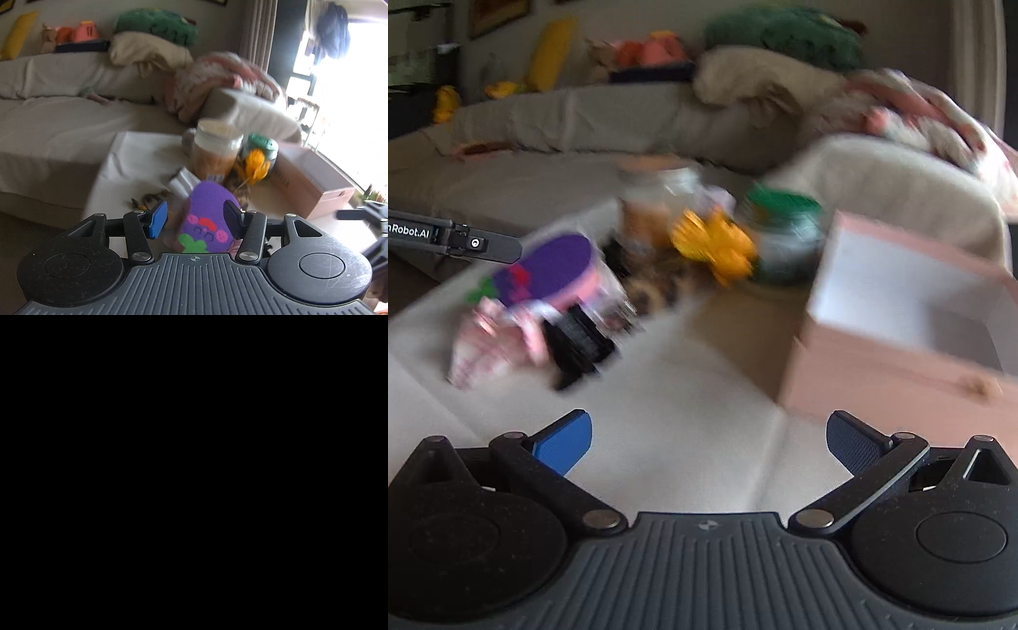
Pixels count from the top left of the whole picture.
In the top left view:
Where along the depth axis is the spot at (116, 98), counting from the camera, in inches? 34.1 inches
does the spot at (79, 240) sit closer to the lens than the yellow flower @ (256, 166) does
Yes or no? yes
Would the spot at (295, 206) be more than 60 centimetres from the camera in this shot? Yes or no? no
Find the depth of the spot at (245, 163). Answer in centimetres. 32.6 centimetres
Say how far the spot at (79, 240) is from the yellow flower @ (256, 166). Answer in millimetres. 271 millimetres
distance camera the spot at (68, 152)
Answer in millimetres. 427 millimetres
